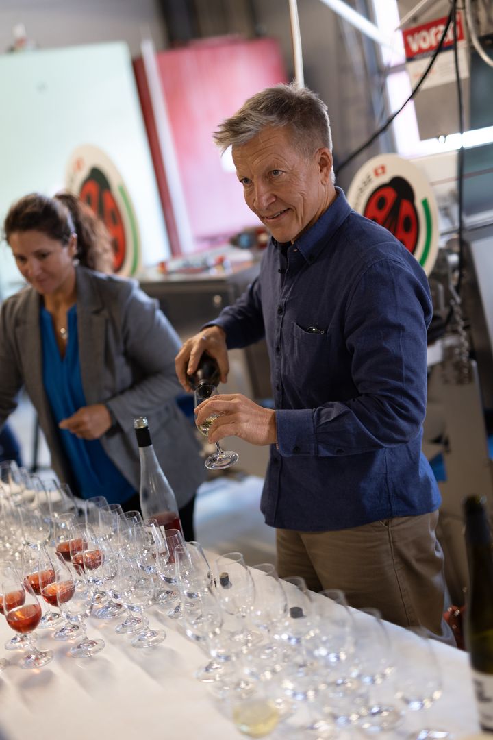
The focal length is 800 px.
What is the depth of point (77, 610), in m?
1.581
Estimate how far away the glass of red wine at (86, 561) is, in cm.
166.0
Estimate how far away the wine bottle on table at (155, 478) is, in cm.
214.8
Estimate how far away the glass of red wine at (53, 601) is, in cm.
160.2
